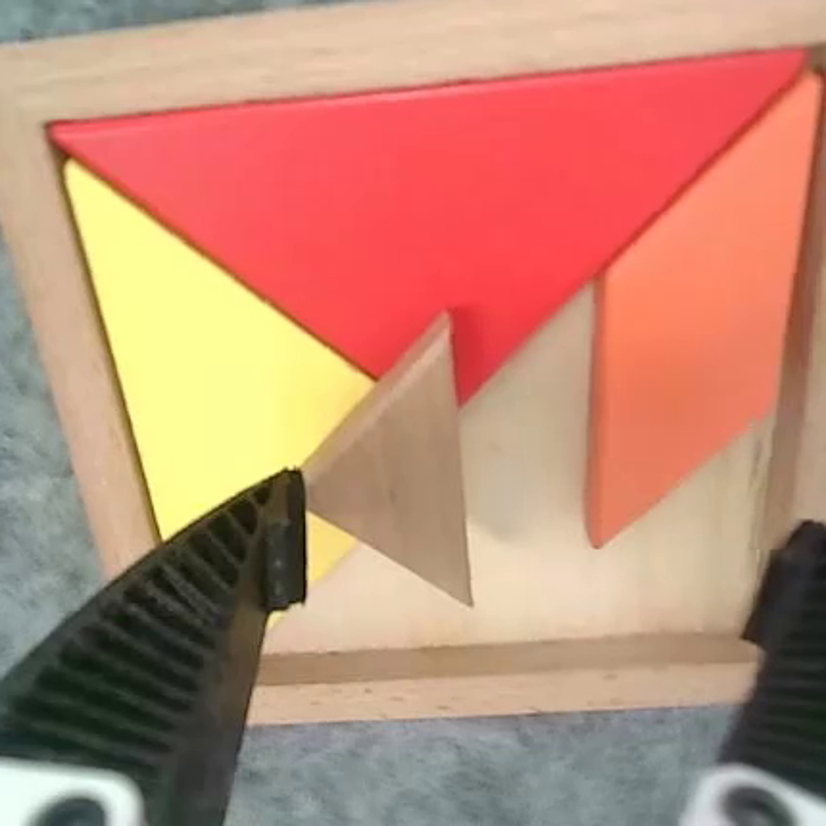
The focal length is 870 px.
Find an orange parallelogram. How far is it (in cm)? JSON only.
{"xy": [694, 327], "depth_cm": 13.2}
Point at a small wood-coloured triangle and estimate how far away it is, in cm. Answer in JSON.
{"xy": [406, 481], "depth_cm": 12.9}
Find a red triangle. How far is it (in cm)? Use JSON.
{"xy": [454, 193], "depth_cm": 12.2}
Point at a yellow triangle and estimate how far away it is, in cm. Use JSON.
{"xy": [194, 375], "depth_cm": 13.9}
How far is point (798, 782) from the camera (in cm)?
7.7
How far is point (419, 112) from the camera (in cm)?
11.7
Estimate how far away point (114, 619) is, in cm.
9.5
